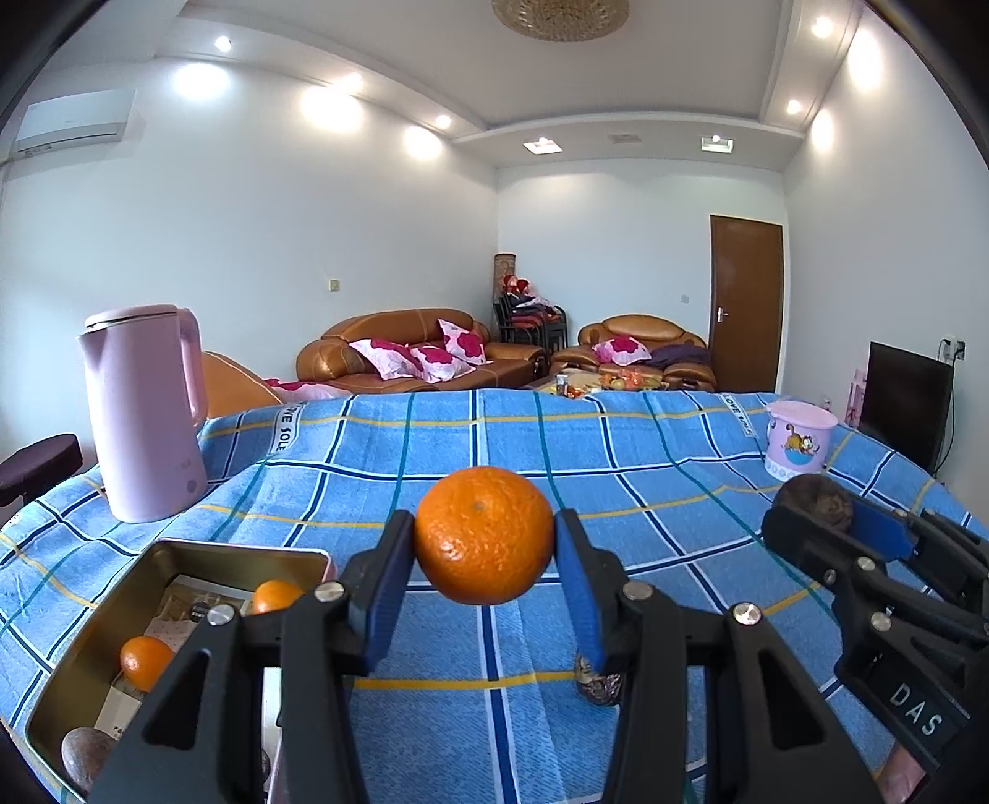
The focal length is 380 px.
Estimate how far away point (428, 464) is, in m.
0.396
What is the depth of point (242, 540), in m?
0.261
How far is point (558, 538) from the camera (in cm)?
10.9
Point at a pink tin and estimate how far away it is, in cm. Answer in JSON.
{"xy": [802, 428], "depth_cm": 32.0}
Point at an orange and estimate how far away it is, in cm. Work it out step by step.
Pixel: (486, 520)
Edges: (414, 535), (553, 535)
Size in pixels = 553 - 414 = 139 px
Physical size ≈ 4.1 cm
Depth = focal length × physical size / size in pixels = 380 × 4.1 / 139 = 11.2 cm
